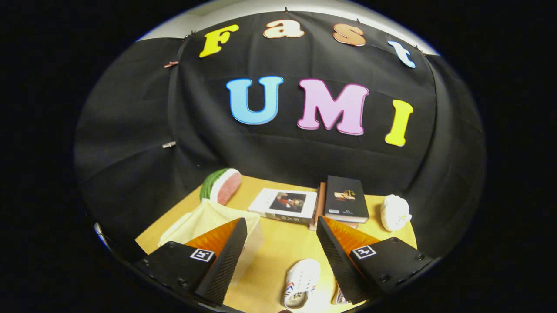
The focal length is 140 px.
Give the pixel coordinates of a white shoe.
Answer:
(301, 282)

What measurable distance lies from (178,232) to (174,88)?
113.1 cm

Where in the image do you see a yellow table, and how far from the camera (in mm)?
(278, 243), 428 mm

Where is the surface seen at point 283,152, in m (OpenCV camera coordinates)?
(0.008, -0.065, 0.859)

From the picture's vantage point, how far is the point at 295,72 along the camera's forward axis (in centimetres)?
62.2

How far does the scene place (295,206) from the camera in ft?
1.747

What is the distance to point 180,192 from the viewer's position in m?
0.987

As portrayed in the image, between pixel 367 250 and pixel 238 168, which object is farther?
pixel 238 168

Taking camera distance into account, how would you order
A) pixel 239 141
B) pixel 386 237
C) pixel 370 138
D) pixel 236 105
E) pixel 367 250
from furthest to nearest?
1. pixel 239 141
2. pixel 236 105
3. pixel 370 138
4. pixel 386 237
5. pixel 367 250

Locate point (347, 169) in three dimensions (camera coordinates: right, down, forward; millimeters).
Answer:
(399, 51, 814)

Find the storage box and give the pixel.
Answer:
(209, 219)

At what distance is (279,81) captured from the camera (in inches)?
26.10

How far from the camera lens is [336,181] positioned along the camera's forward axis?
62.0 cm

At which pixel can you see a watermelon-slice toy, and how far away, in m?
(221, 186), 0.585 m

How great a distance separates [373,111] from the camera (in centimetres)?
62.4

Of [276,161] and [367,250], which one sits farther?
[276,161]

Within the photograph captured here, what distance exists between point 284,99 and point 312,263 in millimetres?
848

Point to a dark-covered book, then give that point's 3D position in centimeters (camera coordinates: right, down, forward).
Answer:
(346, 199), at (24.3, 16.2, 48.8)

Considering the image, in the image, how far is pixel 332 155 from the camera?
0.799 meters

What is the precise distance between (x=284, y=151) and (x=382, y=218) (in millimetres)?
673

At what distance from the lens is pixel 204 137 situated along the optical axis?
2.943 feet

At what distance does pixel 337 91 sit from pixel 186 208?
1.042 metres

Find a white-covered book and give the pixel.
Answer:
(287,204)
